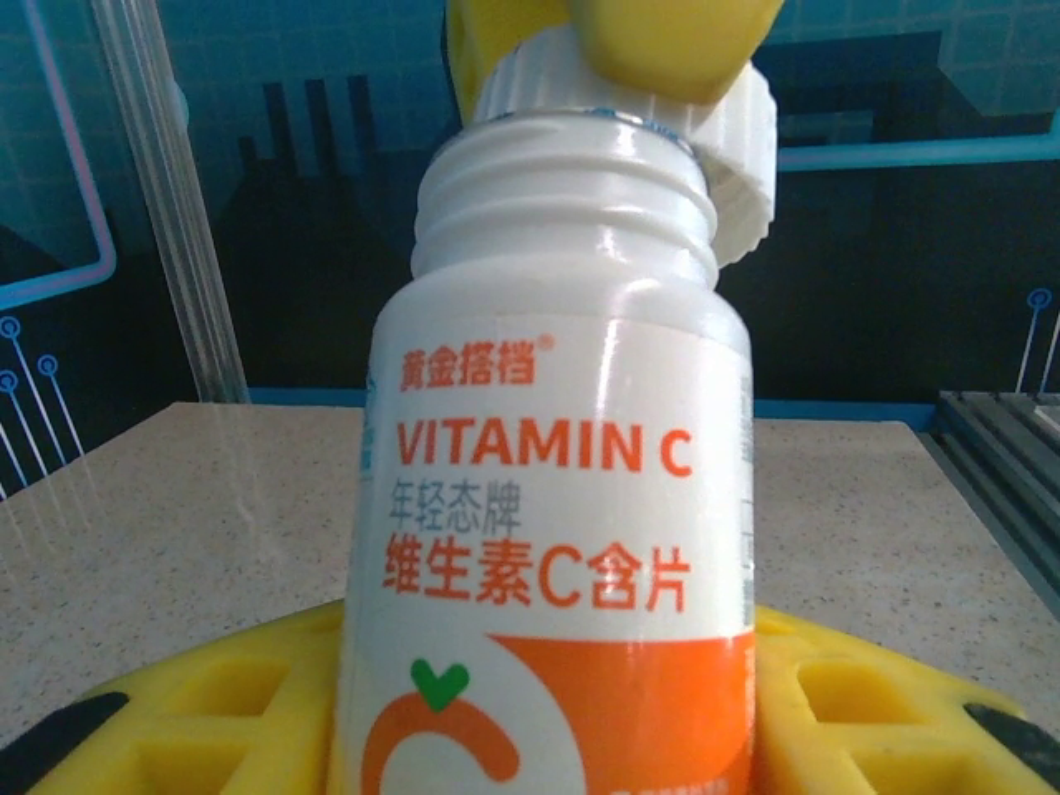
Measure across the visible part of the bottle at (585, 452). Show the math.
Real span ≈ 3.8 cm
Edges: (363, 452), (751, 452)
Span in the image = 751 - 363 = 388 px
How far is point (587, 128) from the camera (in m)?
0.063
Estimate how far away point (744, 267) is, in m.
0.569
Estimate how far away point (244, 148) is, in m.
0.625
